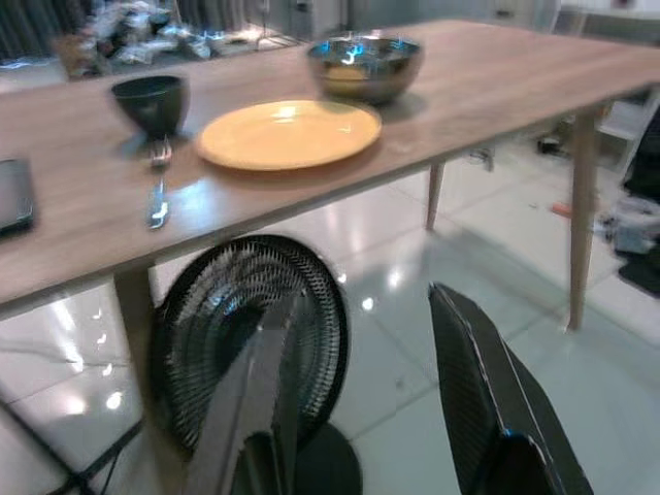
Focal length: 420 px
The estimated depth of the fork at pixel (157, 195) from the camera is 0.388 m.
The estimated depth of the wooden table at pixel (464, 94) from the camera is 0.584 m.
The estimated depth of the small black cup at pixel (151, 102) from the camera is 0.456 m.
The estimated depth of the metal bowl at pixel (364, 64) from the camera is 0.515 m.
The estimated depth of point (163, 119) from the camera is 0.475 m.
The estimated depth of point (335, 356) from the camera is 0.606 m.
